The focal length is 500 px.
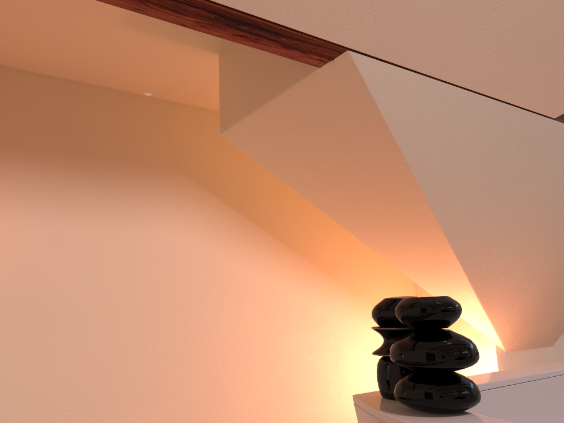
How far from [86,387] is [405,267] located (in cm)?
154

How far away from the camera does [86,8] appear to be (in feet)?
5.99

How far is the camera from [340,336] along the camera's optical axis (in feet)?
9.48

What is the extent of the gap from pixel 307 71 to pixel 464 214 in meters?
0.91

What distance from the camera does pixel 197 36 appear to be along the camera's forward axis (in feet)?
6.66

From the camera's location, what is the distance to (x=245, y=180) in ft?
8.99

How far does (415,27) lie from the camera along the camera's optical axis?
1.45 meters

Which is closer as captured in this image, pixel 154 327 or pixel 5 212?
pixel 5 212

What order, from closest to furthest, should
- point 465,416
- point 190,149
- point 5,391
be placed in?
point 465,416
point 5,391
point 190,149

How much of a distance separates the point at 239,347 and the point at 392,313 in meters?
1.66

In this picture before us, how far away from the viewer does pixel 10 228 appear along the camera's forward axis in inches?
80.9

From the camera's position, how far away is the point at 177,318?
2370 millimetres

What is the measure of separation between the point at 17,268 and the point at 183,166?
0.90 m

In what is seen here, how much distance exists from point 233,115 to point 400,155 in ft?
2.21

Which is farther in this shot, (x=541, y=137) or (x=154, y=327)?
(x=154, y=327)

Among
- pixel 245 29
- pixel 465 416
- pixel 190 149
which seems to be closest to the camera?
pixel 465 416

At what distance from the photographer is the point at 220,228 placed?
8.50ft

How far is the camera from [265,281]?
2677mm

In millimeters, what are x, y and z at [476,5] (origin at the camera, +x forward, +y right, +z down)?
(1465, 563, -593)

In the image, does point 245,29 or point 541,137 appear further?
point 541,137

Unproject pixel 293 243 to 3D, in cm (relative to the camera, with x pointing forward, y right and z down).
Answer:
(283, 7, 18)

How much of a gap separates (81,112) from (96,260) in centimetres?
69

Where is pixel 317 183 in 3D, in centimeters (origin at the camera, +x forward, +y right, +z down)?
(208, 15, -12)
